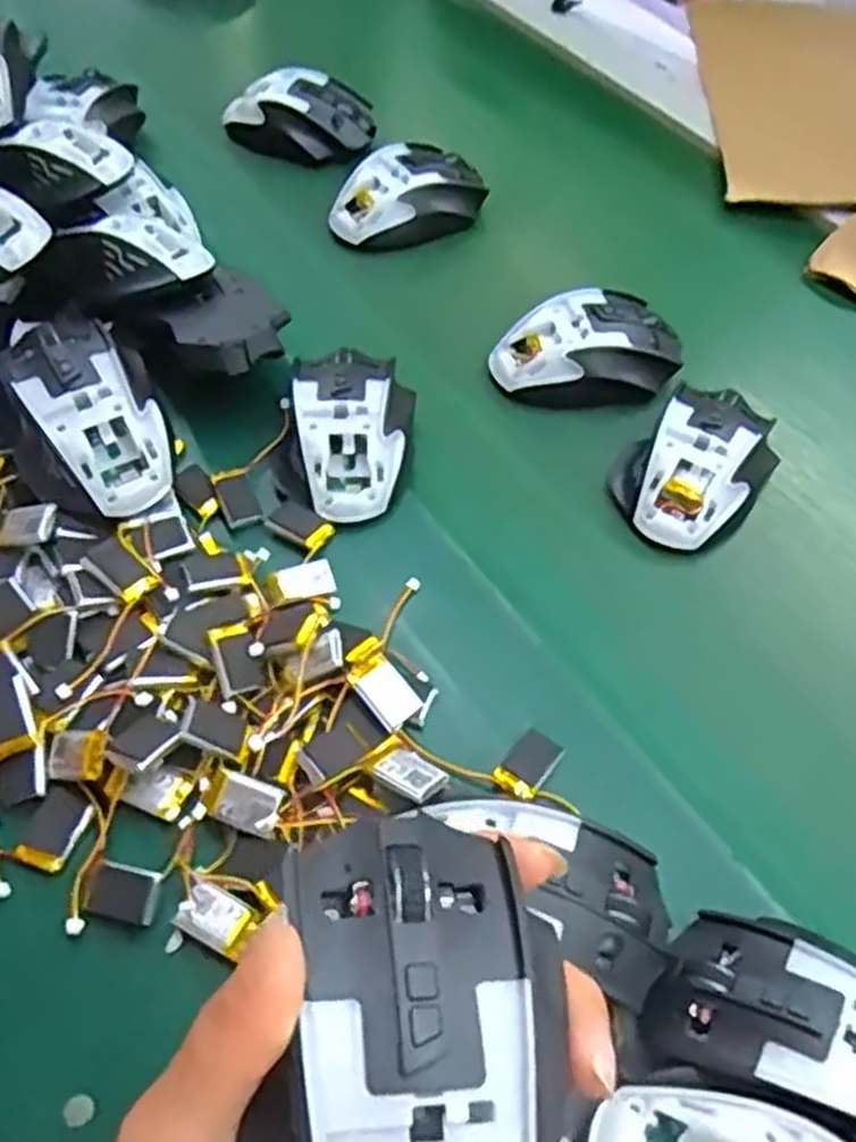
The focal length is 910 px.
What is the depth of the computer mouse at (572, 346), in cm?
55.7
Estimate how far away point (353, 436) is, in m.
0.480
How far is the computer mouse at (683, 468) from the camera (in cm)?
50.8
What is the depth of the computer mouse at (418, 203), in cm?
64.5
